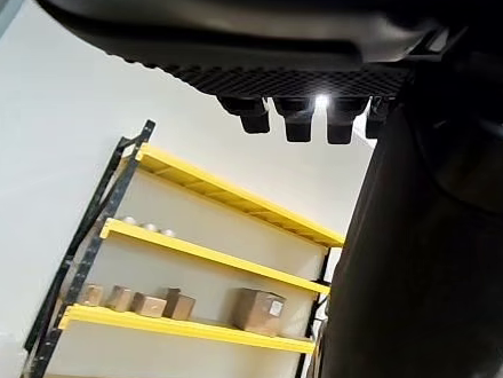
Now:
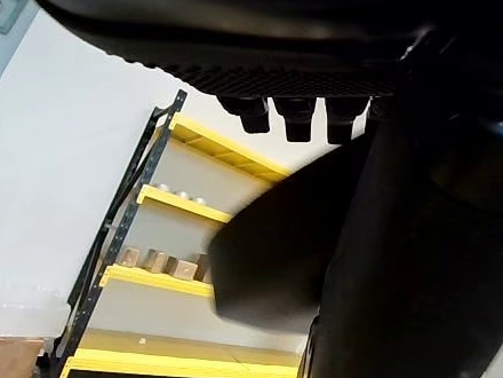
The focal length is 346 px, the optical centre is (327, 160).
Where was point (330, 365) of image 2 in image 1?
on the gripper
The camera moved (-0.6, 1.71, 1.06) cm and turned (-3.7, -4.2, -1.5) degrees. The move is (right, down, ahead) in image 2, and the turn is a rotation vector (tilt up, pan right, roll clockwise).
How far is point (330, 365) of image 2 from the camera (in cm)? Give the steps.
In image 1: it moves with the camera, so can't triangulate
Depth ≈ 9.6 cm
